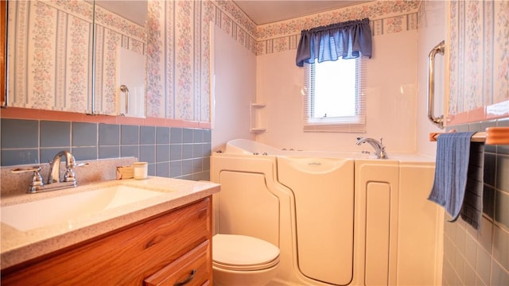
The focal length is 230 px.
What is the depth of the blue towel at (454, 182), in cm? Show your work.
Edges: (462, 131), (449, 220)
Real size ~ 36.1 cm
Size in pixels = sqrt((462 - 449)**2 + (220 - 131)**2) = 90 px
Distance from the camera = focal length * real size / size in pixels = 230 * 36.1 / 90 = 92.3 cm
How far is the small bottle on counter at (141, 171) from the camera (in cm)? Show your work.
Edges: (140, 161), (140, 179)
Real size ~ 9.1 cm
Size in pixels = 179 - 161 = 18 px
Distance from the camera = focal length * real size / size in pixels = 230 * 9.1 / 18 = 116.3 cm
